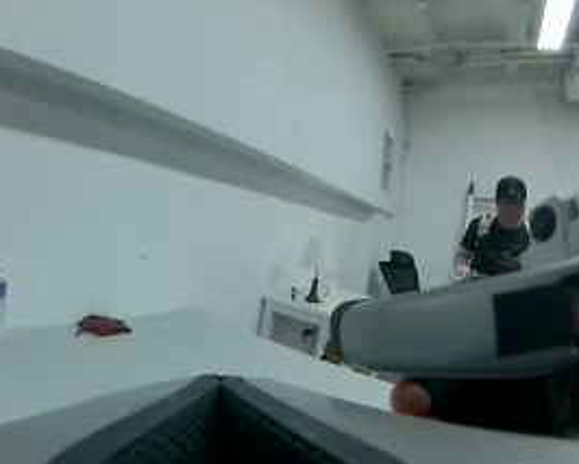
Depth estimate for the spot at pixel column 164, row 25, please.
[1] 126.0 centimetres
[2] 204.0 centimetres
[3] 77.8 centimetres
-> 3
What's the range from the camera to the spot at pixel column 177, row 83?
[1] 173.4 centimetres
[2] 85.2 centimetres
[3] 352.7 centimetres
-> 2
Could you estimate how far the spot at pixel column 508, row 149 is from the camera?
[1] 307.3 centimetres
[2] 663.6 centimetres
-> 1
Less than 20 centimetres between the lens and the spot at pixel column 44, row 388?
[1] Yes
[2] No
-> 2
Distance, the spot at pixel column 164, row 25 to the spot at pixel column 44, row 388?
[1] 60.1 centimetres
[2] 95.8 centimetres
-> 2
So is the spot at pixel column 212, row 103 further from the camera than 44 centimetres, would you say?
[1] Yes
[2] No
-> 1
